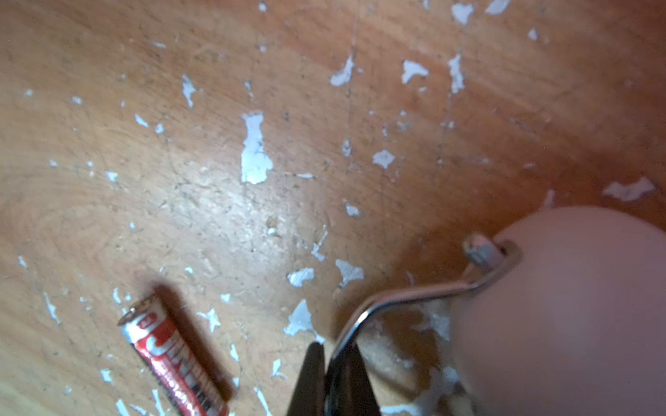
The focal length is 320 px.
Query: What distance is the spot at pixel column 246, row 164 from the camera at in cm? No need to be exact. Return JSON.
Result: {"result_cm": 9}
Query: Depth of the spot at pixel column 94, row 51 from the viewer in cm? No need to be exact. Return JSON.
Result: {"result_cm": 9}
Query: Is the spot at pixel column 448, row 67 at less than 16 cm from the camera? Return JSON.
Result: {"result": true}
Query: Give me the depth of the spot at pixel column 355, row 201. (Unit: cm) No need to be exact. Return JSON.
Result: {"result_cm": 9}
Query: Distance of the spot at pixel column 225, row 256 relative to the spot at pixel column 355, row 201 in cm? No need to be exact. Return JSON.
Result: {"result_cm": 5}
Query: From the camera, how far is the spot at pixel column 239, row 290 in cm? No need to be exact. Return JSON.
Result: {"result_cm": 11}
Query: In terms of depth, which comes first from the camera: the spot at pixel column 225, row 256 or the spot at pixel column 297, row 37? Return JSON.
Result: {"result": "spot at pixel column 297, row 37"}
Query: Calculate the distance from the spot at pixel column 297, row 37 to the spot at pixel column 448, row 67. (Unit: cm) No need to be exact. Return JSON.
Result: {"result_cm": 4}
